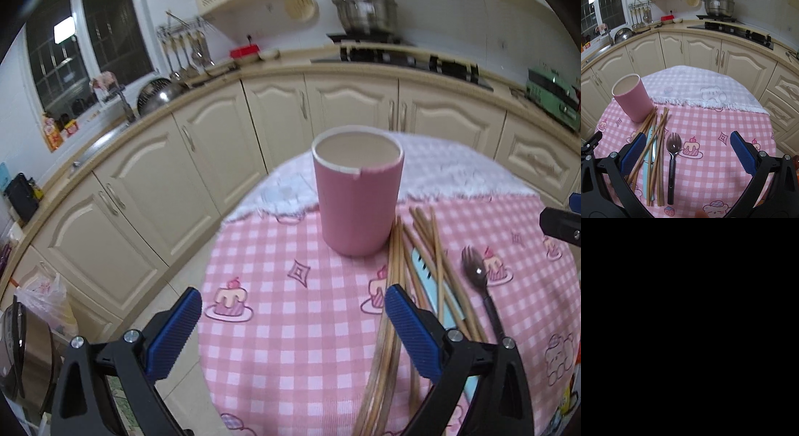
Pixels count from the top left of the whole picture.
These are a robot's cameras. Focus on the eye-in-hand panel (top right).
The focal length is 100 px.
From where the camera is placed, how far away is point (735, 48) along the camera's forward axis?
561 millimetres

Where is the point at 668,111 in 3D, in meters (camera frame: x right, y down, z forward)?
(-0.059, 0.007, 0.276)

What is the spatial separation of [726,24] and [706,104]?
724 mm

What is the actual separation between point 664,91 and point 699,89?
0.11 m

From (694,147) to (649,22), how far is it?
1.86 m

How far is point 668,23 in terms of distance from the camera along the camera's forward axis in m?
1.19

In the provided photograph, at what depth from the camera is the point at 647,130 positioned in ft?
0.81

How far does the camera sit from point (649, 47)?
3.274ft

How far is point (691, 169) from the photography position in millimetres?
191

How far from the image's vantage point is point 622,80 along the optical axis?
0.742 ft

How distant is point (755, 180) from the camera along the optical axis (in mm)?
44

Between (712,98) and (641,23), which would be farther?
(641,23)

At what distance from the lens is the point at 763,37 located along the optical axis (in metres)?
0.52

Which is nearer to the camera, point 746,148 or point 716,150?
point 746,148

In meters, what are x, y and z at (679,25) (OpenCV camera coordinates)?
(-0.129, -1.016, 0.950)

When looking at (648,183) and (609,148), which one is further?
(609,148)

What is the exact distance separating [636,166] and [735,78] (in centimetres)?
80.7
